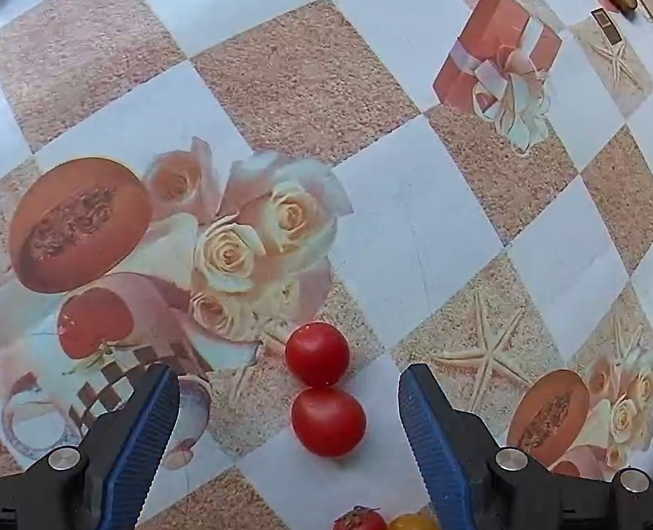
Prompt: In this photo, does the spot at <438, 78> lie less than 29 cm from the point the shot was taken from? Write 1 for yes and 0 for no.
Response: 1

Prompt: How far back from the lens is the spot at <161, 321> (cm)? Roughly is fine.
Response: 13 cm.

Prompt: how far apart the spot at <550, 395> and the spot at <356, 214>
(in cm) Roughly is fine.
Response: 12 cm.

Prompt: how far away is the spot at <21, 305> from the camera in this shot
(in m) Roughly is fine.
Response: 0.12 m.

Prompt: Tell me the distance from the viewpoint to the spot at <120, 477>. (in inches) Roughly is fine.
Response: 3 in.

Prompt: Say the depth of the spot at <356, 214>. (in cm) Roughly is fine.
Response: 15 cm.

